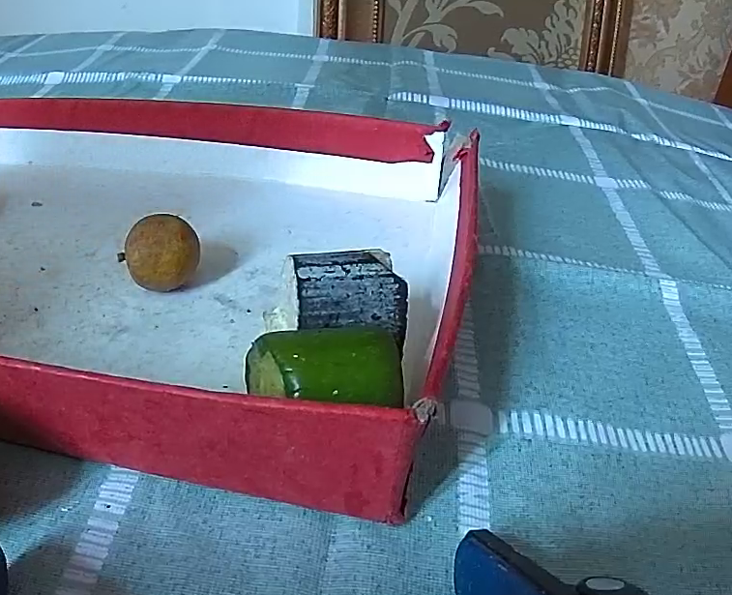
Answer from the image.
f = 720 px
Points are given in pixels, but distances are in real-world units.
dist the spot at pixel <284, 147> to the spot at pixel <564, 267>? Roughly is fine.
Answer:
It comes to 13 cm.
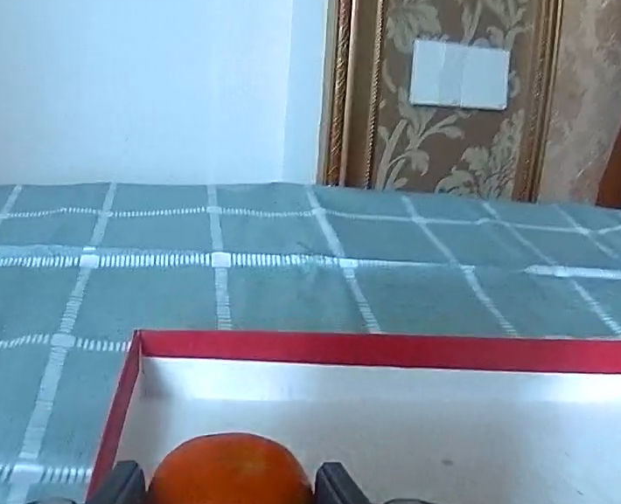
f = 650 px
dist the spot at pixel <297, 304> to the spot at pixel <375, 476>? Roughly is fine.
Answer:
It comes to 16 cm.
